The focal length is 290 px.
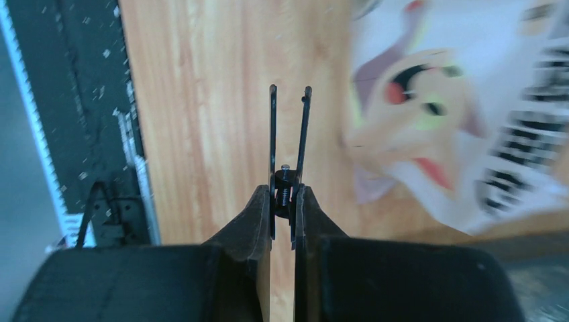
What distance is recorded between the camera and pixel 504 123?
14.7 cm

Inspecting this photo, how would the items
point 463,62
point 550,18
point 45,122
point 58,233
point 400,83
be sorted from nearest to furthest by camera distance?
point 550,18
point 463,62
point 400,83
point 45,122
point 58,233

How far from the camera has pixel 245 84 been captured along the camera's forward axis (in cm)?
30.4

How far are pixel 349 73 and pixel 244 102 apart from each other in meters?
0.126

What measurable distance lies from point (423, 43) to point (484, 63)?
3.8cm

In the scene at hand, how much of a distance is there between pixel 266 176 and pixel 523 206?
0.234 meters

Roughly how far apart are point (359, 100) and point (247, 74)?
0.133 meters

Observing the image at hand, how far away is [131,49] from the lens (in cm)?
30.3

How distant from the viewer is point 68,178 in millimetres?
350

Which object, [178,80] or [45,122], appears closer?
[178,80]

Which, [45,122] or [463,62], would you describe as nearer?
[463,62]

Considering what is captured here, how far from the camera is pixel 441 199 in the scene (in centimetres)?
16.7

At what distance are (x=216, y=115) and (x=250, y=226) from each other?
242 millimetres

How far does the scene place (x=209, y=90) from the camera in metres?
0.309

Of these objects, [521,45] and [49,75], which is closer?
[521,45]

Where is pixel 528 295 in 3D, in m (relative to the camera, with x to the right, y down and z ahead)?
(0.287, 0.158, 0.332)

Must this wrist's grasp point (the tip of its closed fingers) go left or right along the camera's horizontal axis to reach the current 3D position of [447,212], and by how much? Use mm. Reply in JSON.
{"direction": "right", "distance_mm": 101}

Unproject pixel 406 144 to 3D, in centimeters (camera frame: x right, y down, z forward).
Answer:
(8.3, -1.0, 19.0)

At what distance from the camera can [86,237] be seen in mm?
371

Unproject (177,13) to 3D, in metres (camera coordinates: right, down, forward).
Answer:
(-0.105, -0.148, 0.288)

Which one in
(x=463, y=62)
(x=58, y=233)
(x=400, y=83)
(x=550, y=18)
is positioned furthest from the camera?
(x=58, y=233)

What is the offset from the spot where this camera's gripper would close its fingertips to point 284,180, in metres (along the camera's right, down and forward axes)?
(0.007, -0.009, -0.017)

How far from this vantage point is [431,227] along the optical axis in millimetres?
333

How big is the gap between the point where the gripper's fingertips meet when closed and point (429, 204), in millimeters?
97

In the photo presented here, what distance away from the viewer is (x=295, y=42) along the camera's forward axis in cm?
28.7

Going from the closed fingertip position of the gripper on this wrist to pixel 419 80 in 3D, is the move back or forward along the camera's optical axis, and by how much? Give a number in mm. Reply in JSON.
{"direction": "forward", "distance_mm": 38}

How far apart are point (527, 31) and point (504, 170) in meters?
0.071
